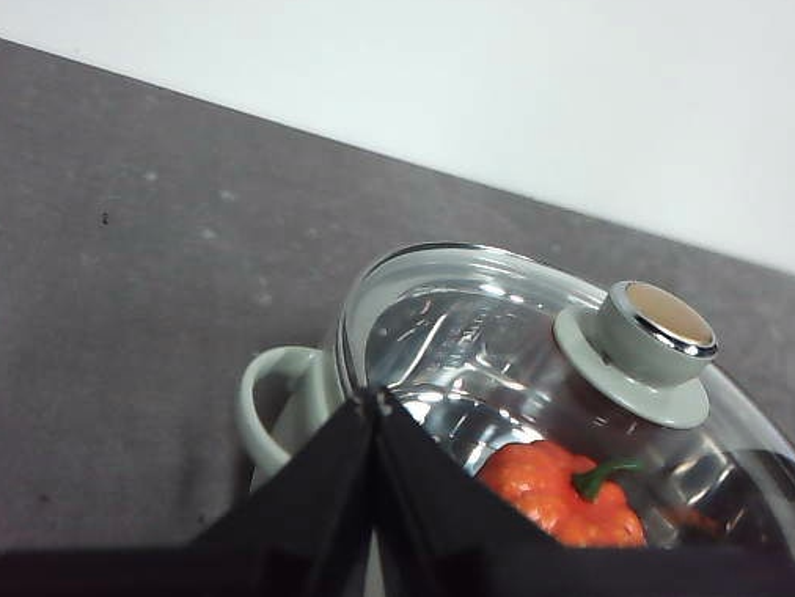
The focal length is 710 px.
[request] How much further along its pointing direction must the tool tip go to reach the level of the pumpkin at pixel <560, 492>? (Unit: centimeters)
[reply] about 14.6 cm
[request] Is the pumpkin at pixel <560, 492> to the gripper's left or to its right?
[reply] right
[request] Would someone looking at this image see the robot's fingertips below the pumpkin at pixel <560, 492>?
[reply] no
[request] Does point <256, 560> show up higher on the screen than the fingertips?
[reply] no
